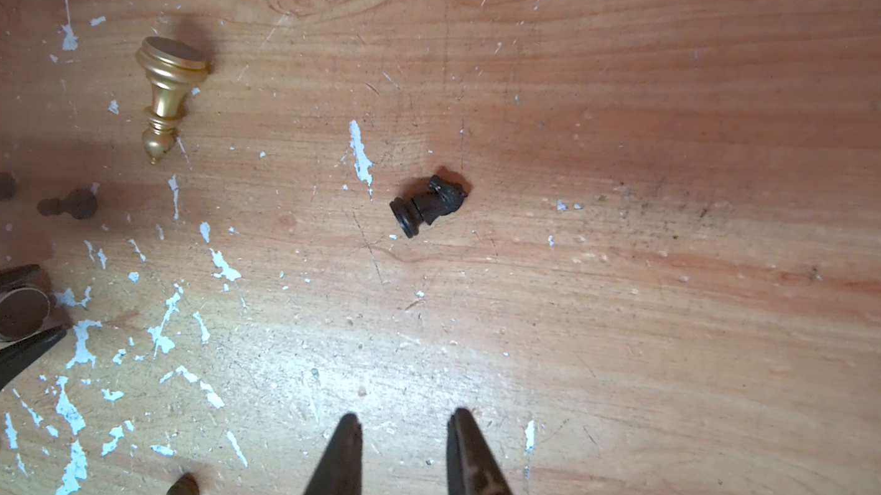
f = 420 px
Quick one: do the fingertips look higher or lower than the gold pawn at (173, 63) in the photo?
Lower
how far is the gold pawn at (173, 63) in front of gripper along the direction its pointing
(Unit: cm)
Approximately 12.8 cm
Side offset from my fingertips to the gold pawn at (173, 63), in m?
Left 0.105 m
